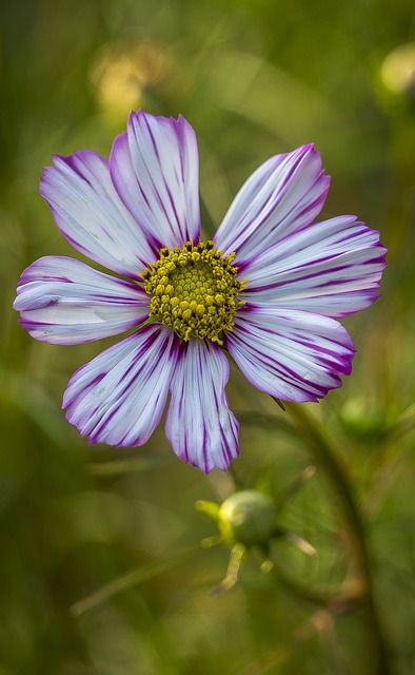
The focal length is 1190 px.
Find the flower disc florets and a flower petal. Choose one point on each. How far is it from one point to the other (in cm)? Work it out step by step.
Flower disc florets: pixel (194, 290), depth ≈ 22.6 cm
Flower petal: pixel (320, 269), depth ≈ 21.1 cm
Offset across the image ≈ 2.3 cm
Depth offset = 22.6 - 21.1 = 1.5 cm
Distance = √(offset across the image² + depth offset²) = √(2.3² + 1.5²) = 2.7 cm
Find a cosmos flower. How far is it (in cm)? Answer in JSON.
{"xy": [194, 289], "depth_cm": 22.6}
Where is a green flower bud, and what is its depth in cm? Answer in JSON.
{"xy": [248, 518], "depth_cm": 21.6}
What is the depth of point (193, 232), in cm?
22.4
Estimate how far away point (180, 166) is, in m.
0.22
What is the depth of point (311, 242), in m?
0.21
